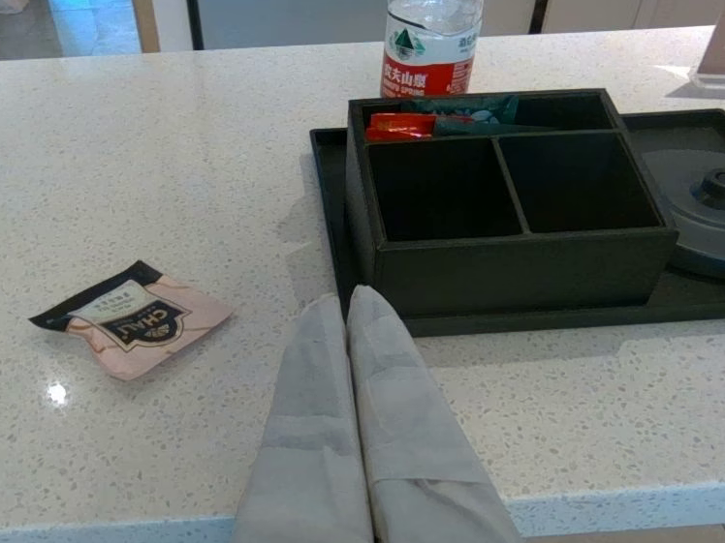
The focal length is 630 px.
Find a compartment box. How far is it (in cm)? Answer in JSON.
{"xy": [512, 223], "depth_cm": 35.0}
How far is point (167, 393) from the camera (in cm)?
35.2
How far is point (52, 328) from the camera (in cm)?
37.3
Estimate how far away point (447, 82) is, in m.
0.427
